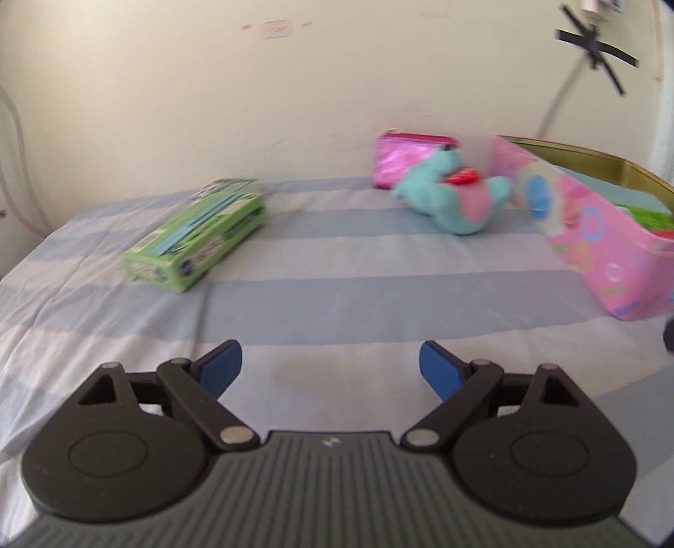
Do you think the green box at (198, 236) or the point at (152, 326) is closer to the camera?
the point at (152, 326)
What's the camera depth reading for the bed at (337, 304)?
0.205m
I'm trying to tell which is farther from the camera, the point at (343, 100) or the point at (175, 263).
the point at (343, 100)
Roughly how far is the bed at (337, 304) from the point at (180, 111) in the actual scene?
0.356m
How far back from the lens is the point at (180, 111)?
0.360m
